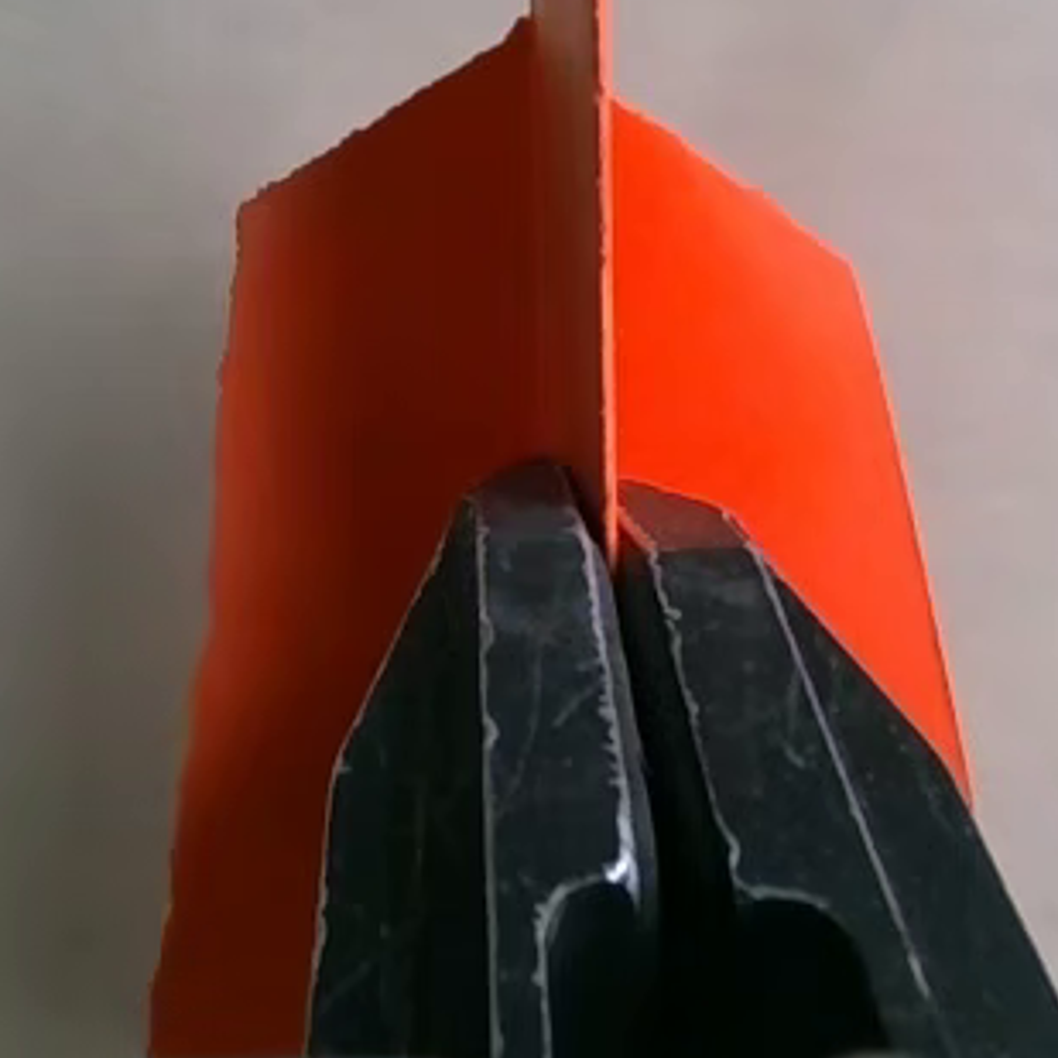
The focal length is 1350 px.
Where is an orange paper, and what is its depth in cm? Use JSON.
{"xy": [426, 306], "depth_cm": 12.2}
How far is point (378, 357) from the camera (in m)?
0.12
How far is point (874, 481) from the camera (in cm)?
14.0
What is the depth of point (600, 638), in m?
0.07
